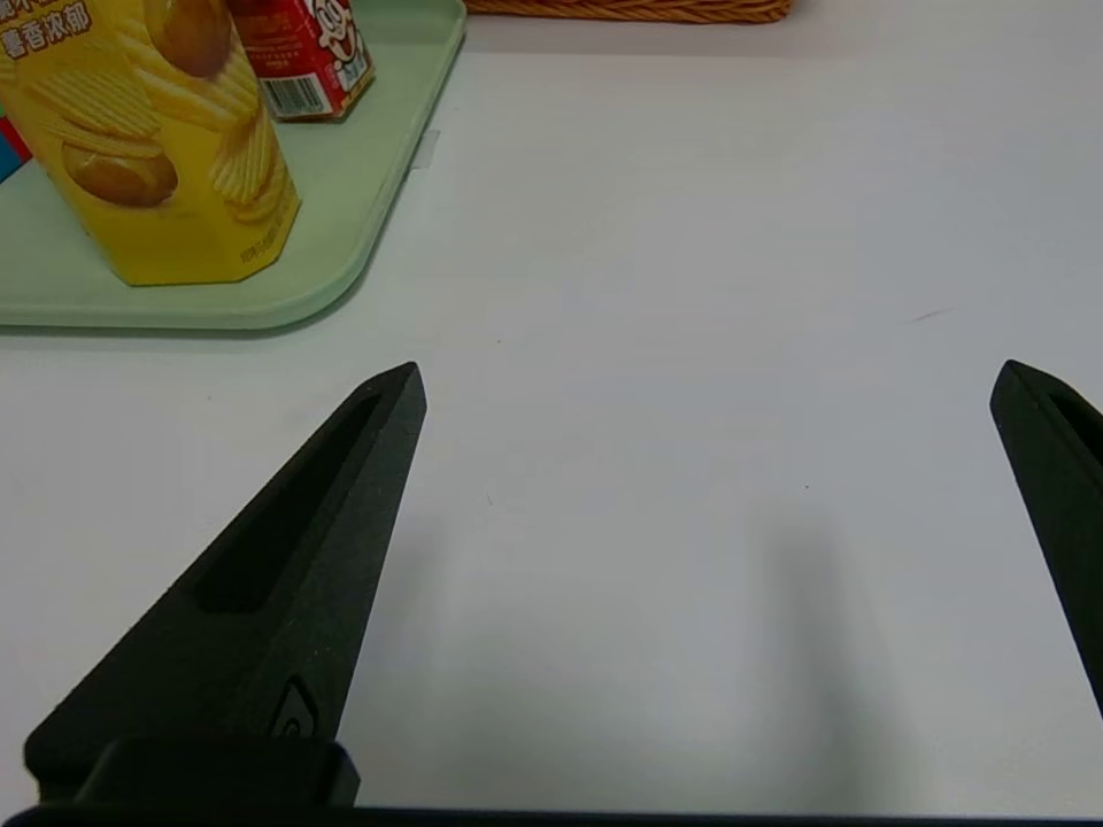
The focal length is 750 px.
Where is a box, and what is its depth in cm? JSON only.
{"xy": [122, 82], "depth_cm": 20.5}
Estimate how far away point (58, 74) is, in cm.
20.3
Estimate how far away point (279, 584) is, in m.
0.082
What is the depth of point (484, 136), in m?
0.333
